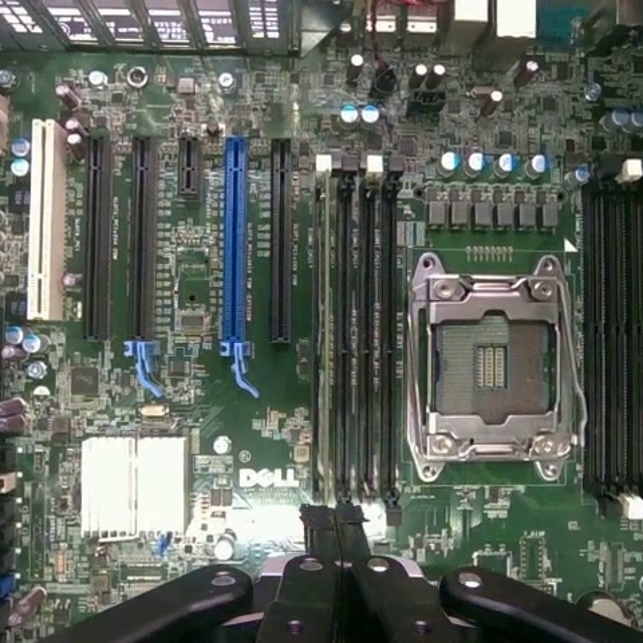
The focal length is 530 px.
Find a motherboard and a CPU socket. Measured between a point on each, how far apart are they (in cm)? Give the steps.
Motherboard: pixel (290, 281), depth ≈ 24.0 cm
CPU socket: pixel (492, 382), depth ≈ 23.9 cm
Difference in the image plane ≈ 10.3 cm
Depth difference = 24.0 - 23.9 = 0.1 cm
Total distance = sqrt(difference in the image plane^2 + depth difference^2) = sqrt(10.3^2 + 0.1^2) = 10.3 cm
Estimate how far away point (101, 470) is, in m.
0.23
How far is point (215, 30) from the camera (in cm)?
22.6
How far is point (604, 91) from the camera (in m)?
0.25
